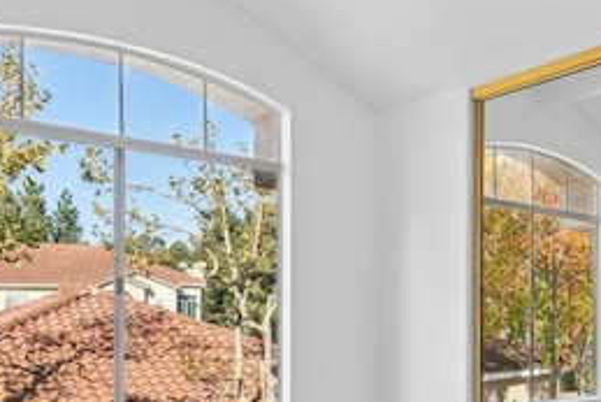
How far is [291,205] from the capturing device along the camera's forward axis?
442 cm

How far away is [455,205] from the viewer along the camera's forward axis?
4264 millimetres

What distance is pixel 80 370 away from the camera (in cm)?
375

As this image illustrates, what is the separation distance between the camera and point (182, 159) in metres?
4.21

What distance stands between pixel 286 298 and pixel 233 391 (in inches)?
24.5

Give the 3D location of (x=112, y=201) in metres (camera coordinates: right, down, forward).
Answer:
(-0.97, 0.02, 3.96)

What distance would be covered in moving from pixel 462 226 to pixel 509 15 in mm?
1167

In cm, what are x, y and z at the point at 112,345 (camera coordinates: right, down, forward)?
(-97, 76, 386)

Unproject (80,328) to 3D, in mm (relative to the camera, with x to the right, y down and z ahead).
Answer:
(-1110, 659, 3786)

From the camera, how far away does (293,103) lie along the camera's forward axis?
4.53 meters

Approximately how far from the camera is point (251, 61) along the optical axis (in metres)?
4.43

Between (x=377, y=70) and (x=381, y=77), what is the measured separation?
7cm

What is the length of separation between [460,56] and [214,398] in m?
2.33

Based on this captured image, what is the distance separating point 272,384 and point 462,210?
59.6 inches

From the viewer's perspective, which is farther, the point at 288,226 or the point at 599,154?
the point at 288,226

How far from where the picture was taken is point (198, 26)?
4.26 metres

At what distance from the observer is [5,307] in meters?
3.61

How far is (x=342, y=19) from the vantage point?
419 cm

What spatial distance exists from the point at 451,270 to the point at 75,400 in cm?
216
